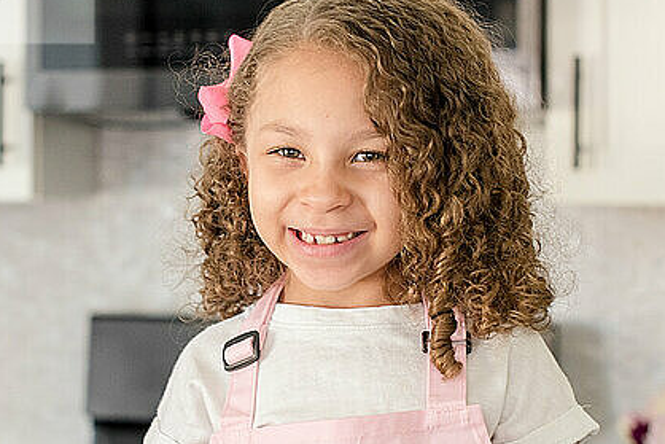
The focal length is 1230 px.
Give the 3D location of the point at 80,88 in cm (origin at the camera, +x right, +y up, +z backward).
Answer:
(-36, 19, -174)

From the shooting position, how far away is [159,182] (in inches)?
83.6

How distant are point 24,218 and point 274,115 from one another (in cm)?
124

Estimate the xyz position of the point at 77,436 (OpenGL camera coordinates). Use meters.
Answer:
(-0.45, -0.38, -2.17)

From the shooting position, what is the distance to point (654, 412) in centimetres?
181

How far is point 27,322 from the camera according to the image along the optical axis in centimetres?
216

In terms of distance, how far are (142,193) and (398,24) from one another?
46.2 inches

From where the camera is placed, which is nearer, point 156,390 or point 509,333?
point 509,333

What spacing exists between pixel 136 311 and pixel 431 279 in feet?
3.82

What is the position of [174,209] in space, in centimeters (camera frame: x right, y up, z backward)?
(-27, 2, -211)

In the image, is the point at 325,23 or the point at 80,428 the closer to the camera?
the point at 325,23

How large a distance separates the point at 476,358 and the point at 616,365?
102 cm

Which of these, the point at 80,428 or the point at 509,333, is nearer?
the point at 509,333

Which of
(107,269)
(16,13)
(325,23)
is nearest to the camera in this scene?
(325,23)

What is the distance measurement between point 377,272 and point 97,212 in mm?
1128

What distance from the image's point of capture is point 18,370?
2175 mm

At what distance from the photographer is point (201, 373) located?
3.62 ft

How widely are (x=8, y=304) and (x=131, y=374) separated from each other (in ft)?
0.91

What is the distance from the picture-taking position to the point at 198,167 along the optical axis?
2.06 meters

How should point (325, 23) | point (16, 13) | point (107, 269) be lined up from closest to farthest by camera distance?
point (325, 23), point (16, 13), point (107, 269)

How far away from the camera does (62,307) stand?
7.07 ft

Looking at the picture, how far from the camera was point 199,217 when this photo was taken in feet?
3.86

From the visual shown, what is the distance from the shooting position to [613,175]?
1.70m
